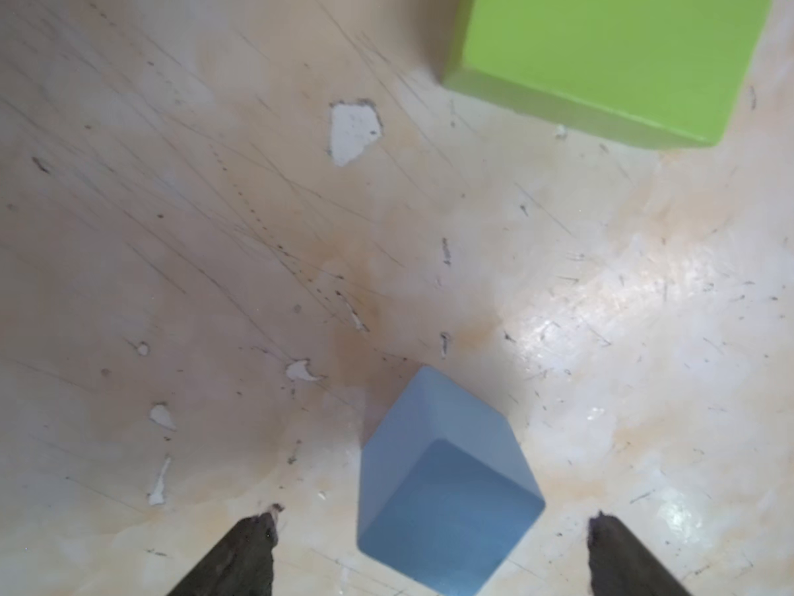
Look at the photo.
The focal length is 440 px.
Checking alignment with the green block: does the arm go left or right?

right

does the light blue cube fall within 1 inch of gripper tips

yes

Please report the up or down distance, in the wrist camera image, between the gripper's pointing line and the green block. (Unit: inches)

3.6 inches up

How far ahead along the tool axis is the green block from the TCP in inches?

0.8 inches

